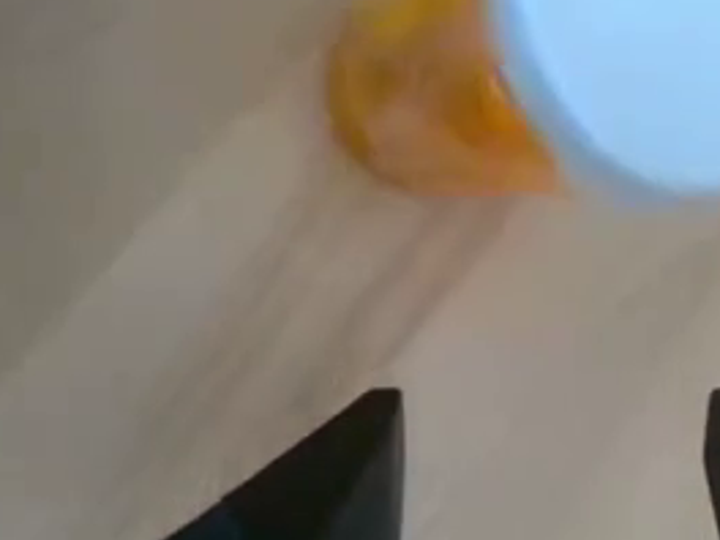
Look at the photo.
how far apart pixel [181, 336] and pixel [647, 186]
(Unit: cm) 8.0 cm
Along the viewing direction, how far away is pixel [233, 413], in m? 0.145 m
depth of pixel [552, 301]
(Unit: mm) 167 mm
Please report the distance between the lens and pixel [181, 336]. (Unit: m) 0.142 m
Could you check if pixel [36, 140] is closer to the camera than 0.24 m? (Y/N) Y
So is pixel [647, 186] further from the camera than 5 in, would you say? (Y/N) N
